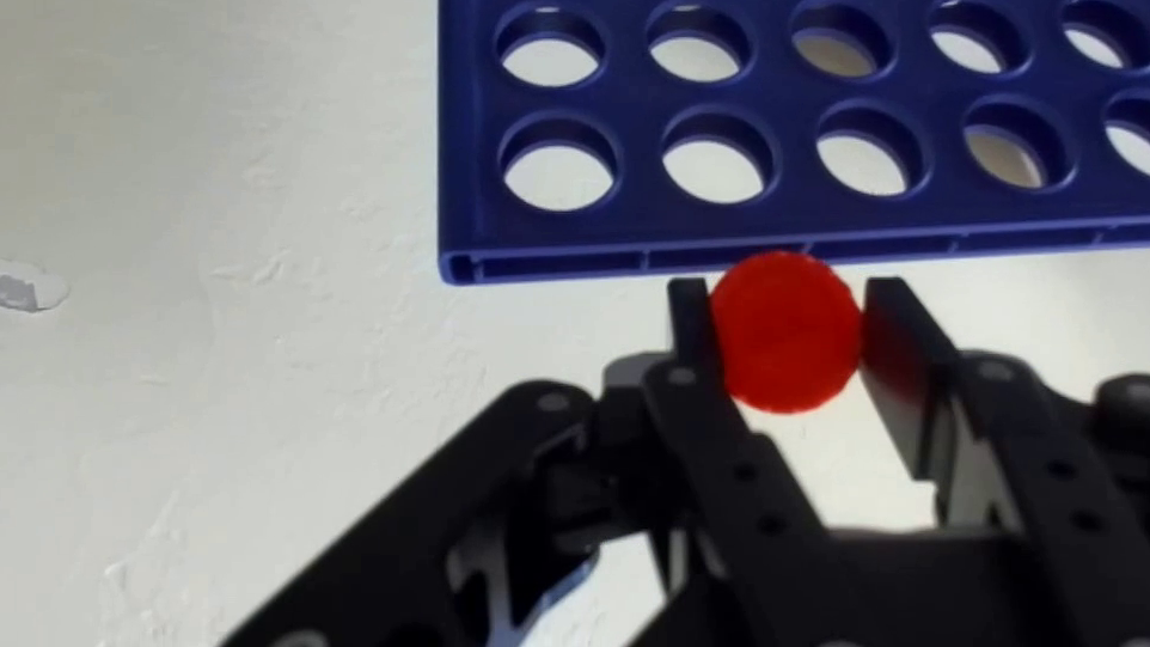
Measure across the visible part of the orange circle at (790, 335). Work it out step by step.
Physical span ≈ 3.0 cm
Edges: (775, 252), (804, 412)
Apparent span = √((804 − 775)² + (412 − 252)²) = 163 px
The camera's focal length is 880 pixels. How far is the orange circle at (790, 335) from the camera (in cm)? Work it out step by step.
Distance from the camera = focal length × physical span ÷ apparent span = 880 × 3.0 ÷ 163 = 16.2 cm
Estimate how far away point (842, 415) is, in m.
0.430
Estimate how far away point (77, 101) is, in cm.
24.8
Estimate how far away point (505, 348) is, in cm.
31.1
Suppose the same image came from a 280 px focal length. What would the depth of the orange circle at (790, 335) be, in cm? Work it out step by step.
Distance from the camera = focal length × physical span ÷ apparent span = 280 × 3.0 ÷ 163 = 5.2 cm
